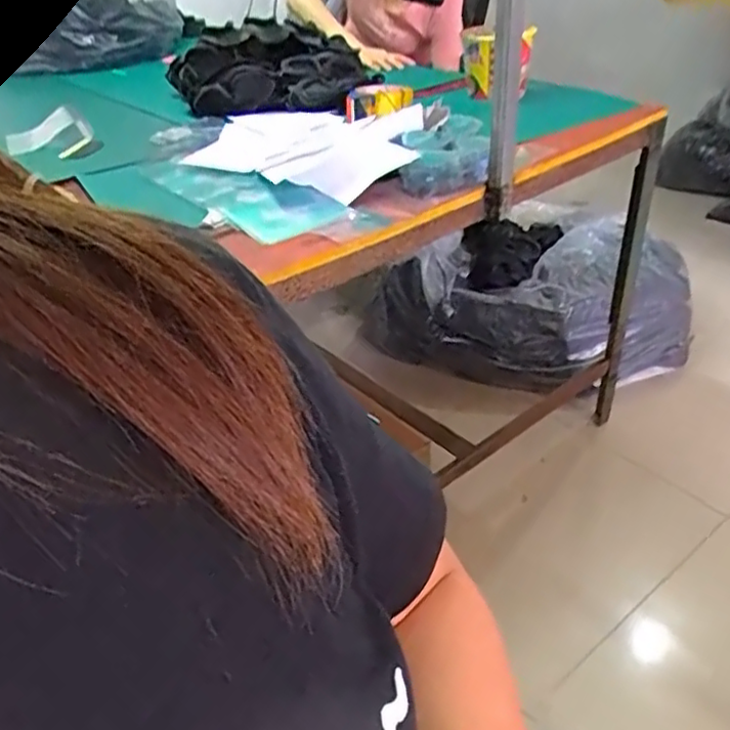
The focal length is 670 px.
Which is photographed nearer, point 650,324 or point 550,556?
point 550,556

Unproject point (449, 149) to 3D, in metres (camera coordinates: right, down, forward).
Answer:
(0.127, -0.321, 0.995)

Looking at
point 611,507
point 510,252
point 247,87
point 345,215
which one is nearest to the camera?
point 345,215

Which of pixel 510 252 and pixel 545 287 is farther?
pixel 510 252

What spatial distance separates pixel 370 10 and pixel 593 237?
90.4 centimetres

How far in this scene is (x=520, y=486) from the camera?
59.87 inches

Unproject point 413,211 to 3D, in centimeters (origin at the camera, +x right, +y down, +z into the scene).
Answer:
(6.7, -21.2, 92.1)

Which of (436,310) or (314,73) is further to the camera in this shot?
(436,310)

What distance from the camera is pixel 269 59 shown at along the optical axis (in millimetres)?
1370

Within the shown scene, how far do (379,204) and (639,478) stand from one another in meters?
1.040

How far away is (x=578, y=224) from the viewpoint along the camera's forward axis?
6.833 feet

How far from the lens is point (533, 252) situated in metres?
1.982

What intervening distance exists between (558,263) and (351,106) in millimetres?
989

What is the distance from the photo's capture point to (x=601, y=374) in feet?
5.439

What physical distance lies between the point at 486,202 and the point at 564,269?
3.105 ft

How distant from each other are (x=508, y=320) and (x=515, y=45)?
1.017 meters

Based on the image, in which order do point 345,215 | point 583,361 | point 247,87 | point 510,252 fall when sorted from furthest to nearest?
point 510,252 > point 583,361 > point 247,87 > point 345,215

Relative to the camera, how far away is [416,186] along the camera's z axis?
3.126 feet

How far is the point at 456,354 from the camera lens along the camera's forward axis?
1.853m

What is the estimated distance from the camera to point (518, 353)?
5.837 feet

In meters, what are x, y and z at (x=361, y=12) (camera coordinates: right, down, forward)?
(-0.008, -0.995, 1.890)

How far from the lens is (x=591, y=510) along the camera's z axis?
156.9 cm

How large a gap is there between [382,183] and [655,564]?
41.81 inches
